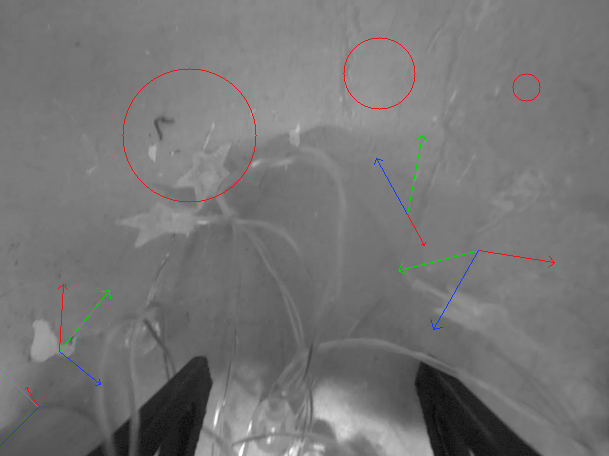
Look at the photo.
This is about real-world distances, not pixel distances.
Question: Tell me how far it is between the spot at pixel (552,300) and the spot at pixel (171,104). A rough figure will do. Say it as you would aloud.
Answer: seventeen centimetres

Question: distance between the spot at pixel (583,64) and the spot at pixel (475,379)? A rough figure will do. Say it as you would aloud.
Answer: eleven centimetres

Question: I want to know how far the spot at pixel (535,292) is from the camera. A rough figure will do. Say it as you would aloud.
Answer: nine centimetres

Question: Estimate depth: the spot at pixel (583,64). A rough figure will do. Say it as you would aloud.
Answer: nine centimetres

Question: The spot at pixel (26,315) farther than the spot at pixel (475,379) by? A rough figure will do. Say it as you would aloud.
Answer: five centimetres

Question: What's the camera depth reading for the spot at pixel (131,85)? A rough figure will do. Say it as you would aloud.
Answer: thirteen centimetres

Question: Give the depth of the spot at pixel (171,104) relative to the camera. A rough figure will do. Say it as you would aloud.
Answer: twelve centimetres

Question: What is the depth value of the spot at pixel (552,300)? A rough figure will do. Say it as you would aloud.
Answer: nine centimetres

